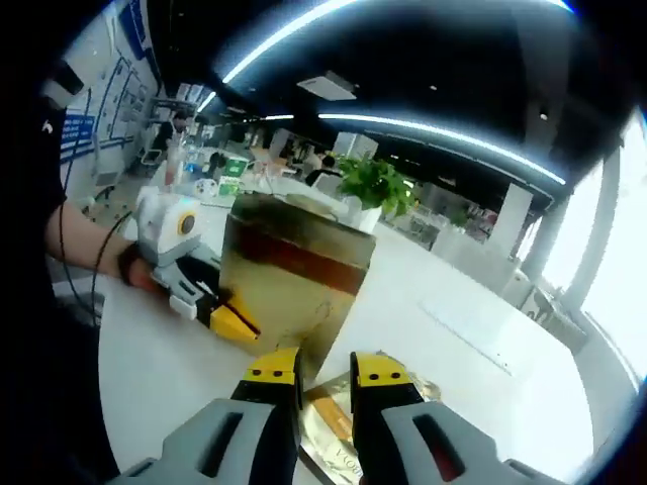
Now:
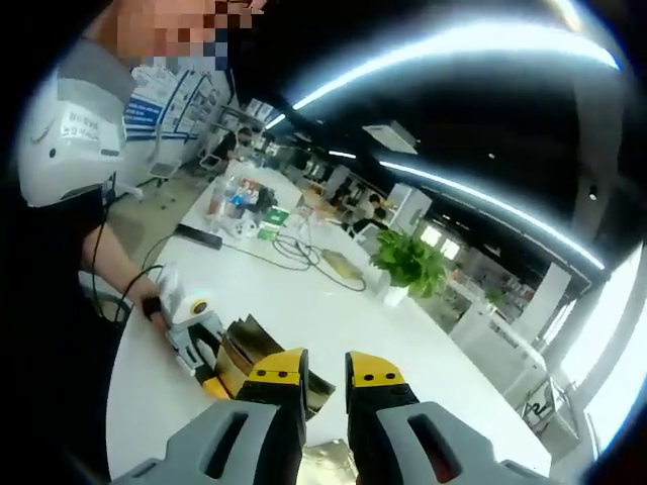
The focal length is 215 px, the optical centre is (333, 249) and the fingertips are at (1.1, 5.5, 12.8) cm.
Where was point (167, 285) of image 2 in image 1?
[145, 207]
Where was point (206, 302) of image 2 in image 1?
[194, 216]
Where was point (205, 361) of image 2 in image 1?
[205, 291]
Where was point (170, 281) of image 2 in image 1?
[148, 201]
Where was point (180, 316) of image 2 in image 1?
[166, 240]
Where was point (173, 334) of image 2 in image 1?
[160, 271]
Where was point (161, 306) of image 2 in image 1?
[140, 247]
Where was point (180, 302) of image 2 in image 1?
[163, 221]
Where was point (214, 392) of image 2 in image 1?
[226, 323]
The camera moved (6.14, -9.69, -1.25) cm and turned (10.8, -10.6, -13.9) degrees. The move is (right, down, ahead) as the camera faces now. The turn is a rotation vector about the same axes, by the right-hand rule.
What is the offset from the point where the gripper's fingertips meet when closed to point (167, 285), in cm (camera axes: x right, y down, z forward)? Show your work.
Match in image 1: (145, 207)
Lens distortion: too large to triangulate
Depth by eye ≈ 20.5 cm
Right of the camera ≈ -20.7 cm
Down from the camera ≈ 4.5 cm
From the fingertips = (right, down, depth) − fingertips = (-20.7, 4.5, 20.5) − (1.1, 5.5, 12.8) = (-21.8, -1.0, 7.7) cm
Would closing now pinch that exact spot? no
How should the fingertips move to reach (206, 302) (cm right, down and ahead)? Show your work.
Match in image 1: (194, 216)
Lens distortion: too large to triangulate
Depth by eye ≈ 24.3 cm
Right of the camera ≈ -16.8 cm
Down from the camera ≈ 7.1 cm
From the fingertips = (right, down, depth) − fingertips = (-16.8, 7.1, 24.3) − (1.1, 5.5, 12.8) = (-17.9, 1.6, 11.5) cm
Would closing now pinch that exact spot? no
